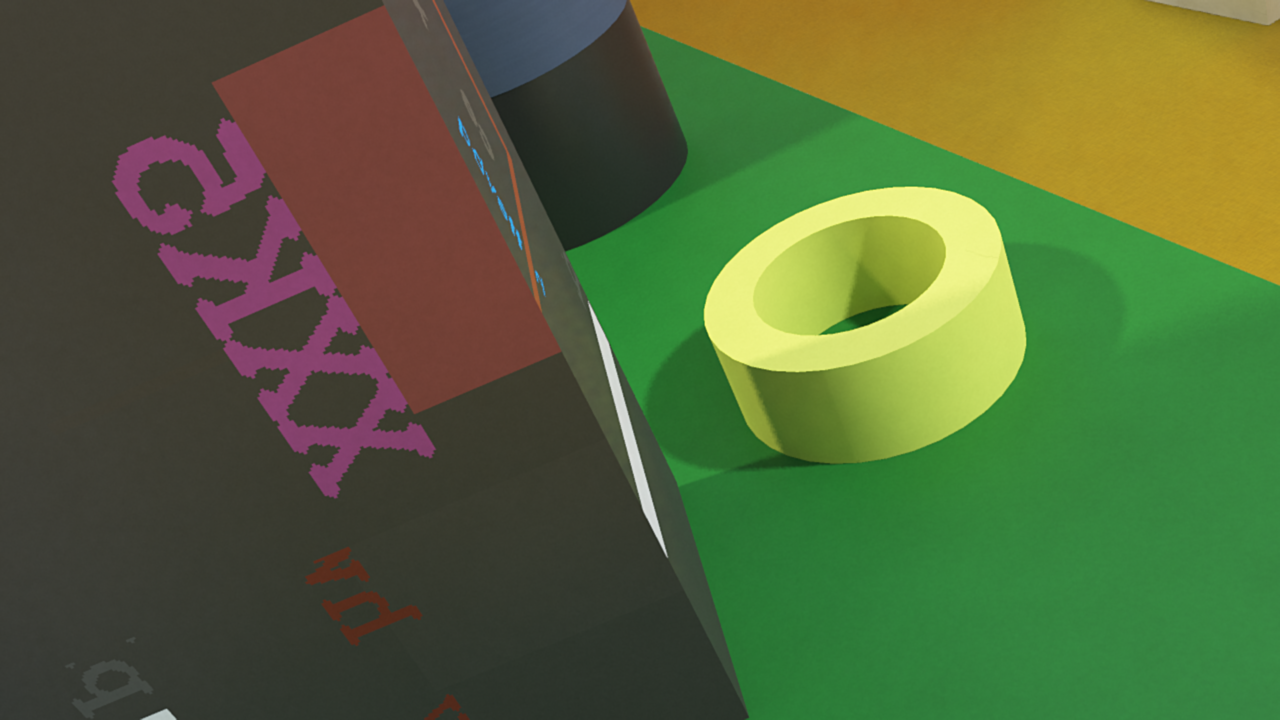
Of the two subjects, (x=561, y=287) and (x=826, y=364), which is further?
(x=826, y=364)

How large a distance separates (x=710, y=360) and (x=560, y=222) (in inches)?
2.63

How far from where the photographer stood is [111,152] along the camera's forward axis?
11.8cm

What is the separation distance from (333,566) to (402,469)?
0.01 m

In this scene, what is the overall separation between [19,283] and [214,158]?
0.075 ft

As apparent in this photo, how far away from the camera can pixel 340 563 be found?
14.7 cm

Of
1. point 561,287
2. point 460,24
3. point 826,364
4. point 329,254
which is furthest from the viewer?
point 460,24

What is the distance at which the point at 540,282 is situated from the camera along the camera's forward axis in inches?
5.67

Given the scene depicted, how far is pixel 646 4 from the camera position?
103.35 inches

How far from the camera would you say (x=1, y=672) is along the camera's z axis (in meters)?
0.15

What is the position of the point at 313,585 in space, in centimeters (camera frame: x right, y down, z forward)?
(-3.7, 2.6, 14.8)

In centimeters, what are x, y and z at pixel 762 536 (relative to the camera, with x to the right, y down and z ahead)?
(1.9, 2.7, 19.8)

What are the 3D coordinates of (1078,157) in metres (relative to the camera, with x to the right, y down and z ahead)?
(0.540, -0.249, 1.607)

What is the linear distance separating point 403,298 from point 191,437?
1.07 inches

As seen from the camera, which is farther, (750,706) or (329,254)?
(750,706)

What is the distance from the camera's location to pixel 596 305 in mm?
271

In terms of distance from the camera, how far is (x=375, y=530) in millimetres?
145

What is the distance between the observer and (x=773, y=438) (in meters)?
0.21

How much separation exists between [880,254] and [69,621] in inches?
5.54

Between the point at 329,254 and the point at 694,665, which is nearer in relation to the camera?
the point at 329,254

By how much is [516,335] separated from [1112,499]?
3.58 inches

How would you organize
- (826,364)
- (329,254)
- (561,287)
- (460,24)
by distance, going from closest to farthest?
1. (329,254)
2. (561,287)
3. (826,364)
4. (460,24)

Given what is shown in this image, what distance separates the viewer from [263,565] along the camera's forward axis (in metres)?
0.14
